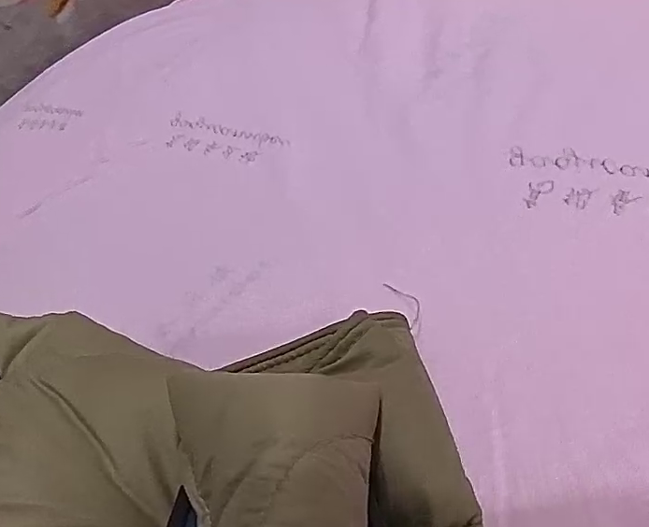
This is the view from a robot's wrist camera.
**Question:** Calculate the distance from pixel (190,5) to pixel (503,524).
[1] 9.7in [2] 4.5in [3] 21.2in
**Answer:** 3

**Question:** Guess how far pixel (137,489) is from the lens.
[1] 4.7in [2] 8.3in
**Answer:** 1

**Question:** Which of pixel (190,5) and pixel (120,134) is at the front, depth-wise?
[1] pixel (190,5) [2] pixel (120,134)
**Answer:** 2

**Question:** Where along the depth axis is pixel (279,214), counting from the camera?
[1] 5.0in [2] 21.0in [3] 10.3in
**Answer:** 3

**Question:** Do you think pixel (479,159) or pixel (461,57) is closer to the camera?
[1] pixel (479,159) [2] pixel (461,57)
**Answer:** 1

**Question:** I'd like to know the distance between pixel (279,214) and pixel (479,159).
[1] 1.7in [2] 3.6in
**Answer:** 2

